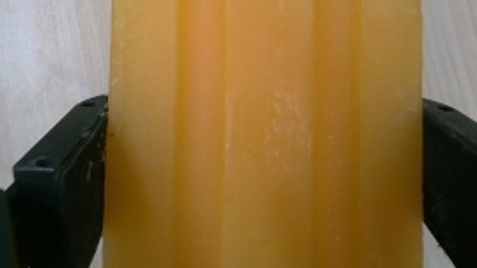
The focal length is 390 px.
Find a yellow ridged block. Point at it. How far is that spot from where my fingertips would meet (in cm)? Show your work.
Where the fingertips would meet: at (251, 109), depth ≈ 11.2 cm
Yellow ridged block: at (265, 149), depth ≈ 7.9 cm
Forward = object depth - fingertip depth = 7.9 - 11.2 = -3.3 cm
Right of the fingertips ≈ 0.0 cm
Down from the fingertips ≈ 0.6 cm
Distance = √(forward² + right² + down²) = √((-3.3)² + 0.0² + 0.6²) = 3.4 cm
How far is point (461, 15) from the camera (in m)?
0.209
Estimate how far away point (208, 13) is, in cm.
8.1
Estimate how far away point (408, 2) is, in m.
0.083
